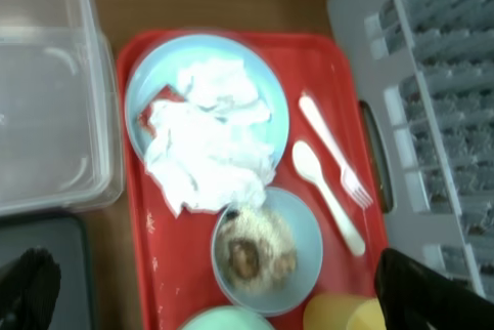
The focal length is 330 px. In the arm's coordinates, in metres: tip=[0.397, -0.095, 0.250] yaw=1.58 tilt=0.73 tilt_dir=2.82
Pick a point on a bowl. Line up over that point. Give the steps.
Bowl: at (272, 303)
Where the gripper would land: (143, 235)
Gap right in the image ≈ 0.128 m
Gap up in the image ≈ -0.064 m
Image right, in the arm's axes = (cos(yaw), sin(yaw)) = (cos(1.58), sin(1.58)) = (-0.009, 1.000)
Image up, in the arm's axes = (-sin(yaw), cos(yaw)) = (-1.000, -0.009)
Move = gap right * image right + gap up * image up = 0.128 * (-0.009, 1.000) + (-0.064) * (-1.000, -0.009) = (0.063, 0.129) m
Target = tip + move = (0.397, -0.095) + (0.063, 0.129) = (0.460, 0.034) m
Distance to move = sqrt(0.063^2 + 0.129^2) = 0.144 m
Lined up to begin with (within 0.02 m)? 0.144 >= 0.02, so no
